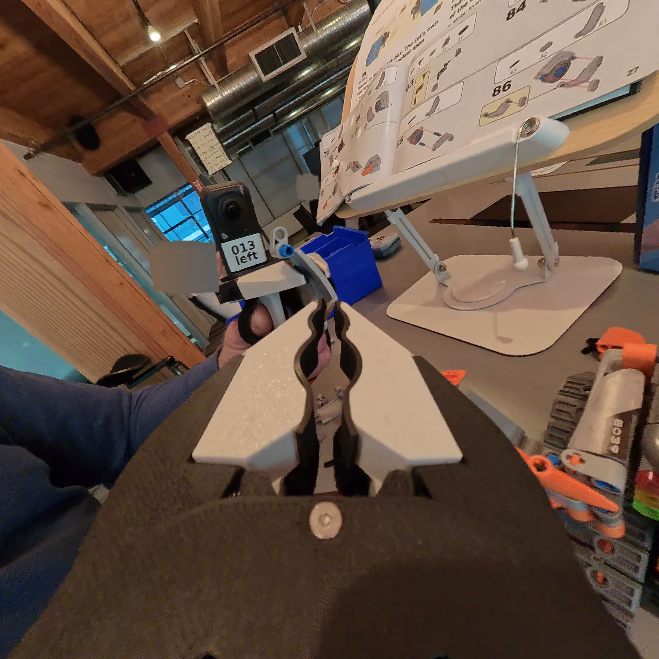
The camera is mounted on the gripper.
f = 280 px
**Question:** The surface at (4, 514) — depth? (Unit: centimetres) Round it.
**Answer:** roughly 21 cm

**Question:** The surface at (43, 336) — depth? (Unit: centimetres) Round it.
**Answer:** roughly 59 cm

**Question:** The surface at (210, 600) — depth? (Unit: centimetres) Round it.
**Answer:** roughly 4 cm

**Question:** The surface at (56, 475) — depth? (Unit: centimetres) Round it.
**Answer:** roughly 30 cm

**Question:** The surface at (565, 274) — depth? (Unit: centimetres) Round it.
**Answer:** roughly 31 cm

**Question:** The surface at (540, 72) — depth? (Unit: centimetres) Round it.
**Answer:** roughly 19 cm

